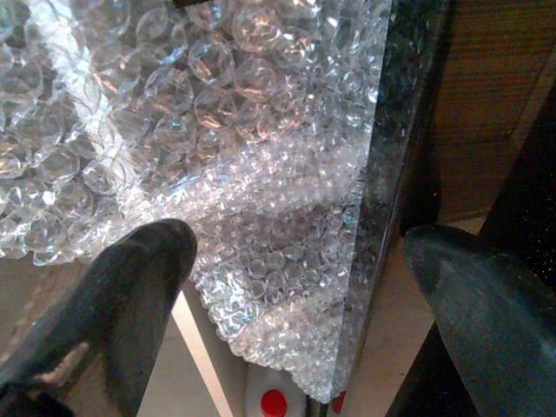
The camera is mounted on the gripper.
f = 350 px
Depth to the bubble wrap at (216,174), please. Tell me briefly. Maybe 0.110 m.
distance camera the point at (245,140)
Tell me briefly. Roughly 0.102 m.
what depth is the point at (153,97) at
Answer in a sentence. The camera is 0.085 m from the point at (153,97).
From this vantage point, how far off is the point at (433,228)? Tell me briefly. 0.082 m.
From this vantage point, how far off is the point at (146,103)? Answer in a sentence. The depth is 0.086 m.
